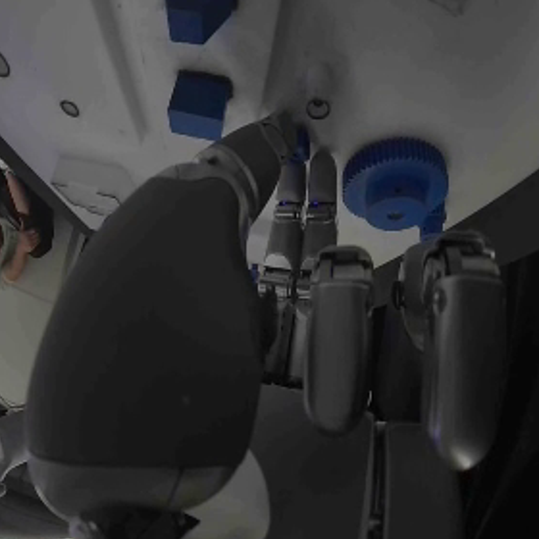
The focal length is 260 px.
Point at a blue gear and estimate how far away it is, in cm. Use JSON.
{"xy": [397, 178], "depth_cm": 11.5}
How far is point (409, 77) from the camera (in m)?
0.083
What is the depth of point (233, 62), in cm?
9.0
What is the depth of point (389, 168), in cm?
11.3
